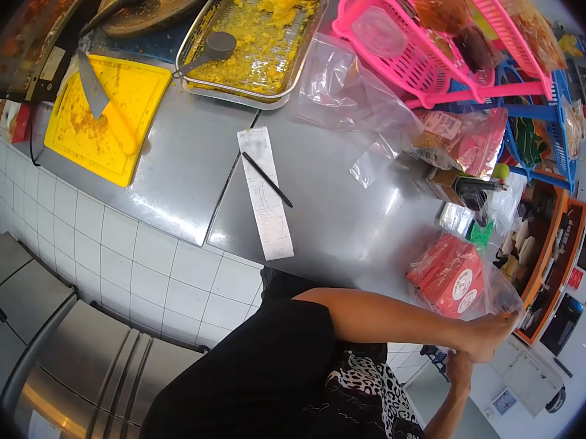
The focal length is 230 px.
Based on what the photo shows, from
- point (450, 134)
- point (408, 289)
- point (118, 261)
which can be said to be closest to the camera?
point (450, 134)

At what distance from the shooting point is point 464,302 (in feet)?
1.545

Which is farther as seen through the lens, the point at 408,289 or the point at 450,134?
the point at 408,289

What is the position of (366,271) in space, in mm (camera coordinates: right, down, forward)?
(178, 127, 521)

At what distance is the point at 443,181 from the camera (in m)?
0.414

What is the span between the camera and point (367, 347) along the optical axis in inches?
12.90

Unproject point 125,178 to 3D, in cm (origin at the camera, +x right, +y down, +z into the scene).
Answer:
(-33.1, -7.9, 34.7)

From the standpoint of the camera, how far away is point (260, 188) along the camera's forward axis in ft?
1.349

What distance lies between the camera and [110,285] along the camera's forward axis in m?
1.320

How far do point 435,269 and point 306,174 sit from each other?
394 millimetres

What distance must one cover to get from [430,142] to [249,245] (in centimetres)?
40.8

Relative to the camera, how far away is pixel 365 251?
503 mm

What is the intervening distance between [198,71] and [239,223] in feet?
0.985

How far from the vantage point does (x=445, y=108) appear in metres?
0.376

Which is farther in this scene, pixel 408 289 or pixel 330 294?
pixel 408 289

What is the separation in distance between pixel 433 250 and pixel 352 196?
0.962 ft

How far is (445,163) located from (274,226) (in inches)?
13.60

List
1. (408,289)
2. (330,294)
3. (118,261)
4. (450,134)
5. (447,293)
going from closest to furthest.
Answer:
(330,294)
(450,134)
(447,293)
(408,289)
(118,261)

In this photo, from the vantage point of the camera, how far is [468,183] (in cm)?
35.6

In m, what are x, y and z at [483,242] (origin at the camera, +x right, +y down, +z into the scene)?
(0.655, 0.080, 0.561)

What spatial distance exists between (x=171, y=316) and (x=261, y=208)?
161.2cm

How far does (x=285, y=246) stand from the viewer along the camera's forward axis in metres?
0.428
